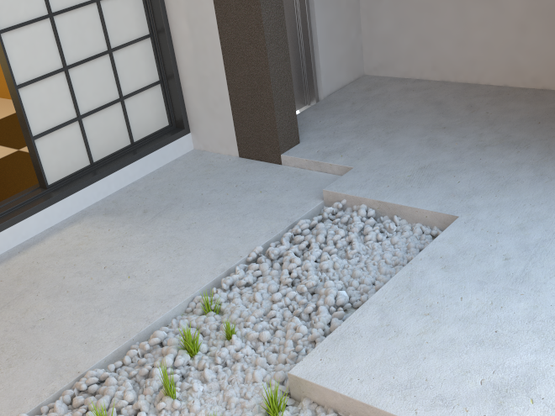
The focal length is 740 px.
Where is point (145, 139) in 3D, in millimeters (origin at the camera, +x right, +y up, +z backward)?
(-753, 386, -4288)

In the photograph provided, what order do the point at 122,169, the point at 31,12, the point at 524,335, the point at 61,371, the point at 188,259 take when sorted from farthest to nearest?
1. the point at 122,169
2. the point at 31,12
3. the point at 188,259
4. the point at 61,371
5. the point at 524,335

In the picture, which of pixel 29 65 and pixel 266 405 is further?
pixel 29 65

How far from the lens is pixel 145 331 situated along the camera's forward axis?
283cm

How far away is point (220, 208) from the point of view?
3.69 m

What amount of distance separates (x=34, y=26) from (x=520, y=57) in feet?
8.76

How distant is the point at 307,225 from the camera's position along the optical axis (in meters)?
3.37

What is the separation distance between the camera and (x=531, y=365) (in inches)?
89.1

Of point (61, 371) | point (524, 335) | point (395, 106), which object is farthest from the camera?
point (395, 106)

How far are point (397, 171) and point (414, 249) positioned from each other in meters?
0.64

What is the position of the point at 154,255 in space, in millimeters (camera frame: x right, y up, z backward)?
(-558, -217, -3343)

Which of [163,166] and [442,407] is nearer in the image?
[442,407]

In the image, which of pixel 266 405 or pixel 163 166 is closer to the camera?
pixel 266 405

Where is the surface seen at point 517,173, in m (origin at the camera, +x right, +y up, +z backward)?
(1.09, 0.15, -3.47)

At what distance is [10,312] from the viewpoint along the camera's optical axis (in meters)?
3.06

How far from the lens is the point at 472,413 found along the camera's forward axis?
2.10m

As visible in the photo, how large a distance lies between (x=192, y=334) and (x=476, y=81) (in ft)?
8.87

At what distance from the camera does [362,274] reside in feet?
9.86

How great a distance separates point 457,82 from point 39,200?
2.61 metres

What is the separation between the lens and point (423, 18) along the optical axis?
15.4 feet

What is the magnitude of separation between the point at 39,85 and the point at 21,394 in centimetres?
175

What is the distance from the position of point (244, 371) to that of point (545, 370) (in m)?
0.98

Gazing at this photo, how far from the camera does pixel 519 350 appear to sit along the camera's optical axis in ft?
7.66
